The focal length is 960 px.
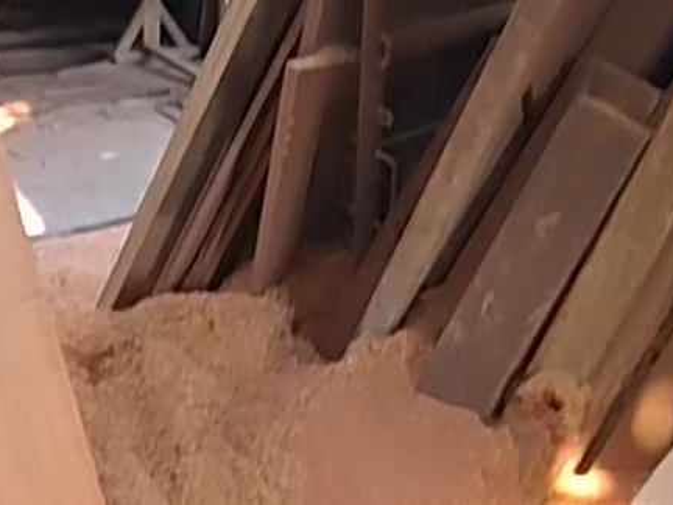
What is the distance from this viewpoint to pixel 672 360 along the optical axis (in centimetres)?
136.4

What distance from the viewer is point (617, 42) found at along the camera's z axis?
1.35 meters

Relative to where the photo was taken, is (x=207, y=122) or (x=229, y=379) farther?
(x=207, y=122)

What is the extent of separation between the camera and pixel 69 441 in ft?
2.24

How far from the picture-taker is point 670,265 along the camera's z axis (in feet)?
4.40

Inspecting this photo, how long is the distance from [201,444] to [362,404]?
0.27 meters

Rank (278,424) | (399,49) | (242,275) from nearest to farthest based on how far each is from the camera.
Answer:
1. (278,424)
2. (399,49)
3. (242,275)

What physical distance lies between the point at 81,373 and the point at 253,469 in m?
0.60

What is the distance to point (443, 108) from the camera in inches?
69.54

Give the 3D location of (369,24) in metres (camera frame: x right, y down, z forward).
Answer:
(0.060, -0.407, 1.711)

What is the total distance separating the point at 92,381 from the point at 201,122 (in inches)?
22.76

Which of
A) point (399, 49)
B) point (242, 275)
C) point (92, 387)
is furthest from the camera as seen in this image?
point (242, 275)

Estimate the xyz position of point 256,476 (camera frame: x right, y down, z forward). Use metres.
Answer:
(-0.123, 0.342, 1.466)

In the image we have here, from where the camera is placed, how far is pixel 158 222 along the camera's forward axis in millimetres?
2151

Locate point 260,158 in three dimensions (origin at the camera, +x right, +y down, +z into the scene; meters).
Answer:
(-0.155, -0.193, 1.961)

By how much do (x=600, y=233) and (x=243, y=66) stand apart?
0.84 metres

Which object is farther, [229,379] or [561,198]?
[229,379]

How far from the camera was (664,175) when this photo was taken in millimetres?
1323

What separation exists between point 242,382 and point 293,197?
376 mm

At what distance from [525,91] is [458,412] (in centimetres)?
52.4

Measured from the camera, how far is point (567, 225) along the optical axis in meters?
1.41

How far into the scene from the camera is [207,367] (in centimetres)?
183.3
